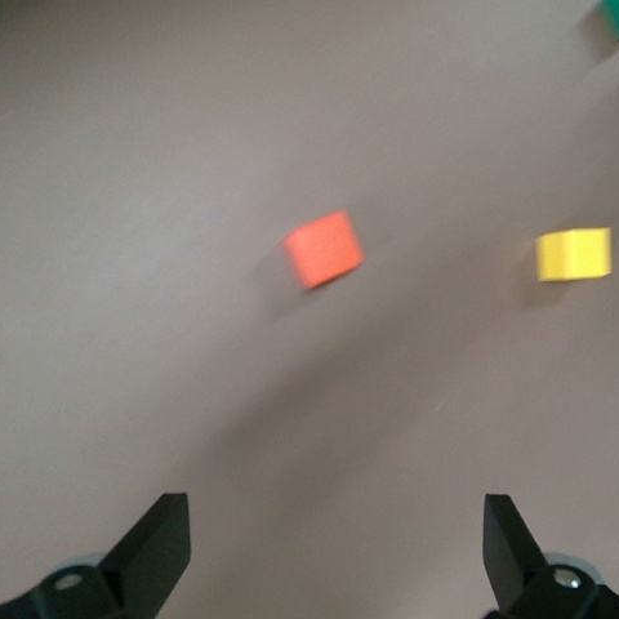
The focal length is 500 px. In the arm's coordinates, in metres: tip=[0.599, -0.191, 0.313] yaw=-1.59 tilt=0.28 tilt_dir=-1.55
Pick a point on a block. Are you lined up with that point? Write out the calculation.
Block: pixel (324, 250)
Spot straight below the gripper: (265, 358)
Error right in the image: about 0.052 m
Error up in the image: about 0.098 m
Image right, in the arm's axes = (cos(yaw), sin(yaw)) = (cos(-1.59), sin(-1.59)) = (-0.019, -1.000)
Image up, in the arm's axes = (-sin(yaw), cos(yaw)) = (1.000, -0.019)
Move = error right * image right + error up * image up = 0.052 * (-0.019, -1.000) + 0.098 * (1.000, -0.019) = (0.097, -0.054) m
New position = tip + move = (0.599, -0.191) + (0.097, -0.054) = (0.696, -0.245) m
Distance to move = sqrt(0.097^2 + (-0.054)^2) = 0.111 m
Lined up (within 0.02 m)? 0.111 >= 0.02, so no
